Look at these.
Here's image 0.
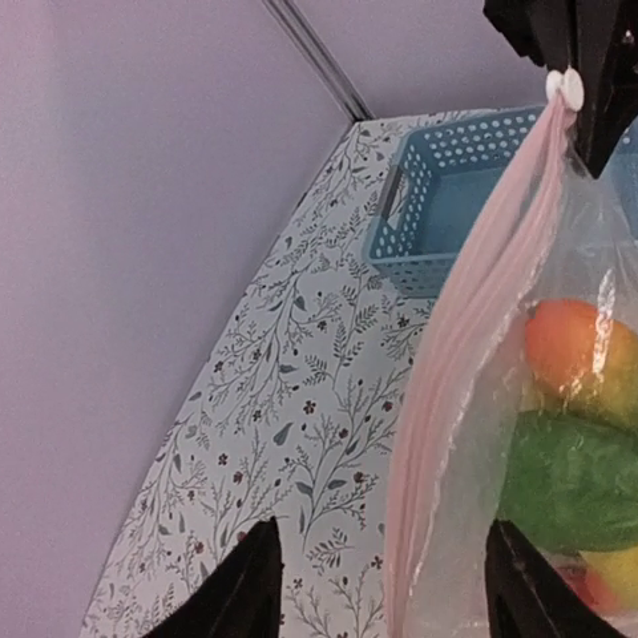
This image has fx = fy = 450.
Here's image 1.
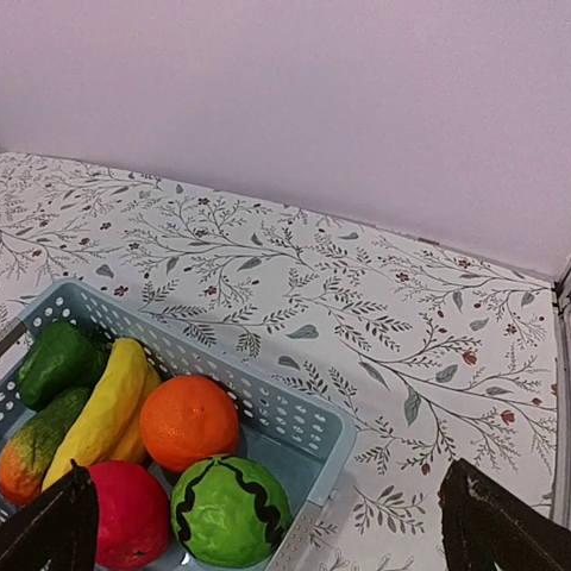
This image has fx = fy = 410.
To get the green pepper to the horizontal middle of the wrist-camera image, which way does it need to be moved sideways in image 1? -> Right.
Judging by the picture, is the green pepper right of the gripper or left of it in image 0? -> Right.
